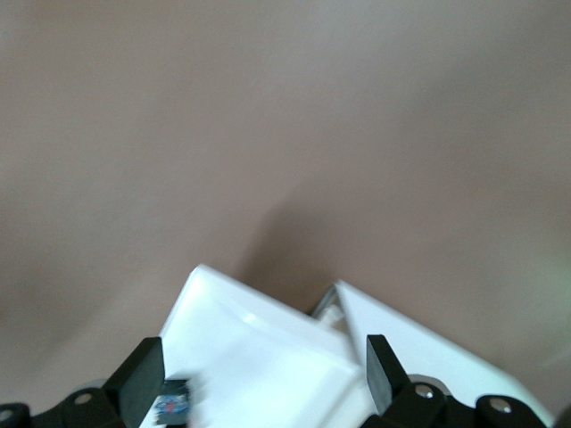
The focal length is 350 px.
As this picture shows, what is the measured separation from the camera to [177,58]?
46.2 cm

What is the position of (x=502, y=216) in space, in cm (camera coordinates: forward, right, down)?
(51.5, 32.3, 0.1)

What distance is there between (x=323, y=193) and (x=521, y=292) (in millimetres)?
359

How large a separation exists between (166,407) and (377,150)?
42.5cm

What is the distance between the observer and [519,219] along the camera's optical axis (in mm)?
516

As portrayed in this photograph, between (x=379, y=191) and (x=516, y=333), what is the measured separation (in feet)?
1.116

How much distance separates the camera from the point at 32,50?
18.08 inches

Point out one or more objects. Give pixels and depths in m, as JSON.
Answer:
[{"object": "drawer", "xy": [259, 357], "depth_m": 0.399}]

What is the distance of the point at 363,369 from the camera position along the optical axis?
384 mm

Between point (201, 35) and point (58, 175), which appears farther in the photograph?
point (58, 175)

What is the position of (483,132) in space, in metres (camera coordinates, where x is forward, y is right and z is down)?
(0.485, 0.277, -0.118)

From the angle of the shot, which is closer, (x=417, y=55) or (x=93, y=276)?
(x=417, y=55)

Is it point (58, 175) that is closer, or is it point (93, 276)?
point (58, 175)

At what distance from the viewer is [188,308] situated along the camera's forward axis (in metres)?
0.389

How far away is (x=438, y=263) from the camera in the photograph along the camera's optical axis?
1.749 feet

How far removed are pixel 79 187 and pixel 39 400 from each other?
39.7cm

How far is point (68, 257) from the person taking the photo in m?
0.532

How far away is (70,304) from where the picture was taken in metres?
0.551
